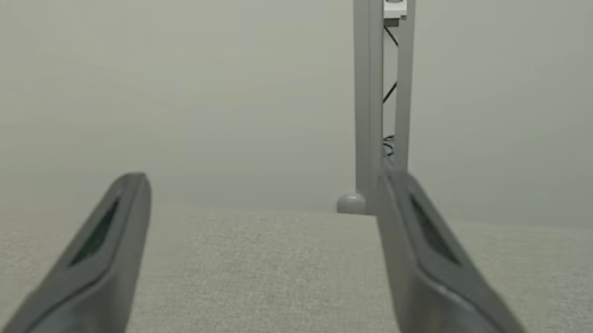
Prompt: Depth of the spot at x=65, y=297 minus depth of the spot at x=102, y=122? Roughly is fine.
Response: -675mm

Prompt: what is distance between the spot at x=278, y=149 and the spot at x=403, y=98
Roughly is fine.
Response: 169mm

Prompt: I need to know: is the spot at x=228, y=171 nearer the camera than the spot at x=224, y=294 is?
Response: No

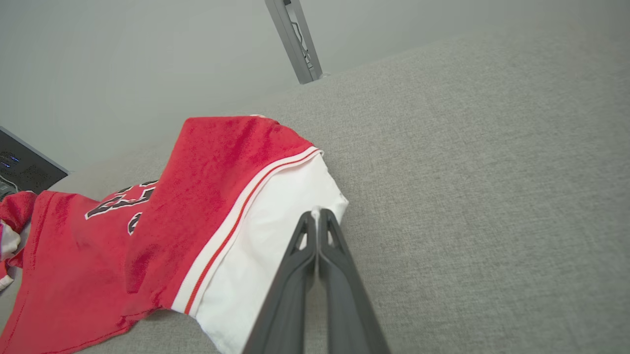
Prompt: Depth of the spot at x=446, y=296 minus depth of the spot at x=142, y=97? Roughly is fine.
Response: -536mm

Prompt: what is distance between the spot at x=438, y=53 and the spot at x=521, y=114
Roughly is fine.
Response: 155mm

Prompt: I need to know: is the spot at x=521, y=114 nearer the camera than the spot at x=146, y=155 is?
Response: Yes

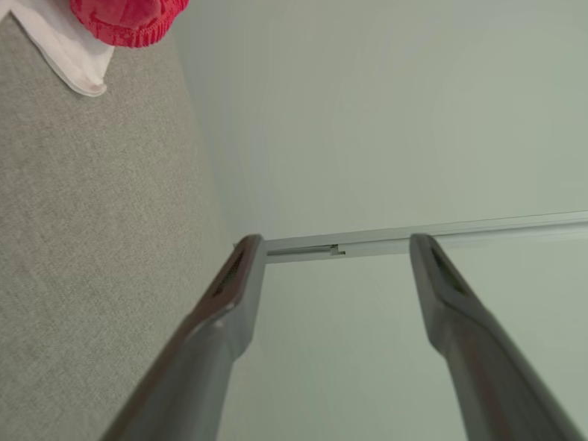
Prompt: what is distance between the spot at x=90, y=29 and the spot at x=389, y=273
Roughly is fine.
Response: 734mm

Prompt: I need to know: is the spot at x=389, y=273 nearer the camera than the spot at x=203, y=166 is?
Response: No

